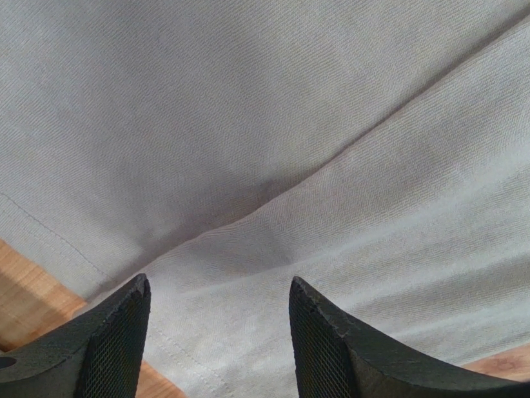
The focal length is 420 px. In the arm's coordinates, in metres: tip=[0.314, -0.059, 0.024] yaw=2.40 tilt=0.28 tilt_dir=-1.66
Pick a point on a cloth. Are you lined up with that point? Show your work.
Cloth: at (362, 143)
Going straight down, the gripper lands at: (225, 261)
Gap right in the image ≈ 0.040 m
Gap up in the image ≈ 0.051 m
Image right, in the arm's axes = (cos(yaw), sin(yaw)) = (cos(2.40), sin(2.40)) = (-0.737, 0.675)
Image up, in the arm's axes = (-sin(yaw), cos(yaw)) = (-0.675, -0.737)
Move = gap right * image right + gap up * image up = 0.040 * (-0.737, 0.675) + 0.051 * (-0.675, -0.737) = (-0.064, -0.011) m
Target = tip + move = (0.314, -0.059) + (-0.064, -0.011) = (0.250, -0.070) m
Length of the move = sqrt((-0.064)^2 + (-0.011)^2) = 0.065 m
Lined up (within 0.02 m)? 0.065 >= 0.02, so no
